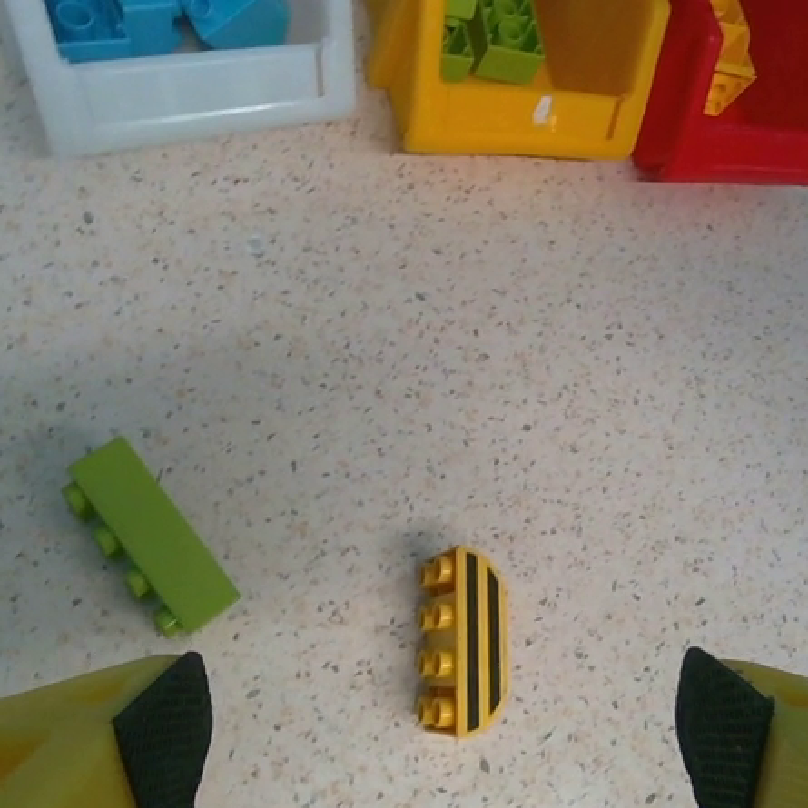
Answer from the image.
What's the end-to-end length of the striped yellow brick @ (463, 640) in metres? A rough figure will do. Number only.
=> 0.06
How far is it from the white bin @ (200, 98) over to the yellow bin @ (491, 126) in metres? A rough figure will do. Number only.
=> 0.13
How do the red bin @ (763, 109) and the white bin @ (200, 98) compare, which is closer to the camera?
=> white bin
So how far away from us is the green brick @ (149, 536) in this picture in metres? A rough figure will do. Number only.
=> 0.21
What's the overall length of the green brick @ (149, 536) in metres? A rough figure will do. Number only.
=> 0.06
